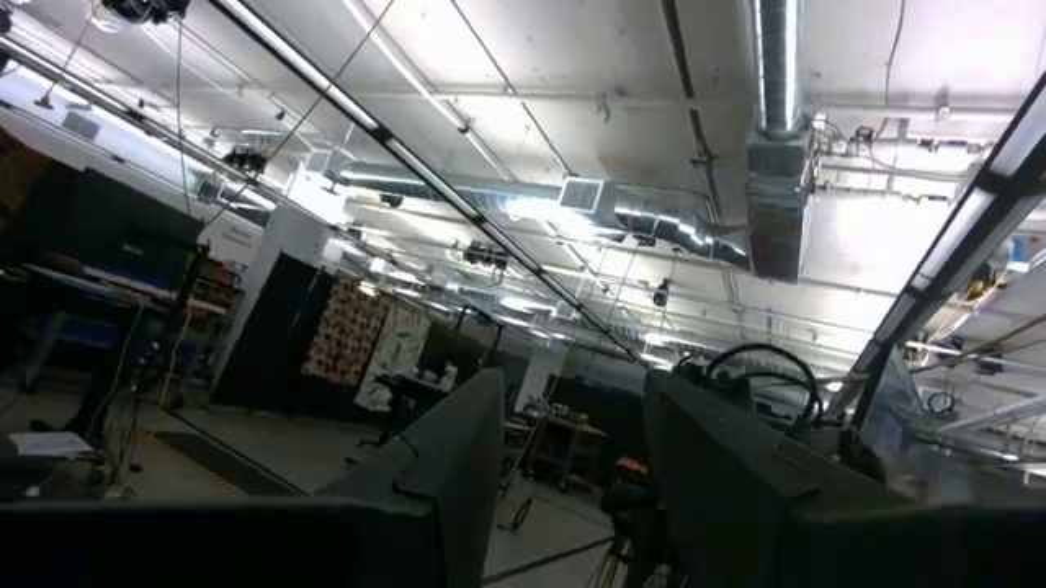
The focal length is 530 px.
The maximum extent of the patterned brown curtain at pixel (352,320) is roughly 97 centimetres.
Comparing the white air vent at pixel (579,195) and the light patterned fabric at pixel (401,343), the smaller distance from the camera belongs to the white air vent.
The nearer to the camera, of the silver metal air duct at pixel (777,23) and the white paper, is the silver metal air duct.
